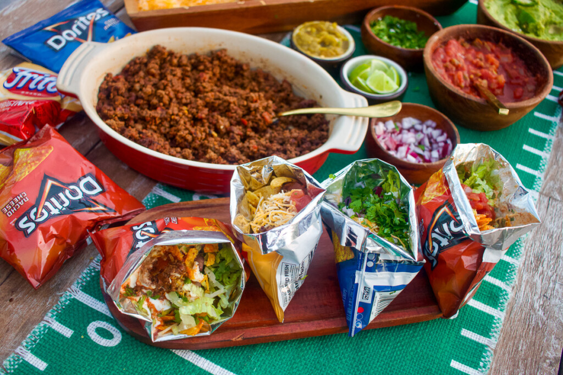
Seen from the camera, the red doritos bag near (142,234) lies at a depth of 15.8 in.
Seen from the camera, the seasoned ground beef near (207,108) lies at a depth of 21.7 in.
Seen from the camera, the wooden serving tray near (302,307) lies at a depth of 16.9 in.
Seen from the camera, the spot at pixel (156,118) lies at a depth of 20.8 in.
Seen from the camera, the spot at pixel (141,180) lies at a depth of 20.8 in.
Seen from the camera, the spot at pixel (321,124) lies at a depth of 21.7 in.
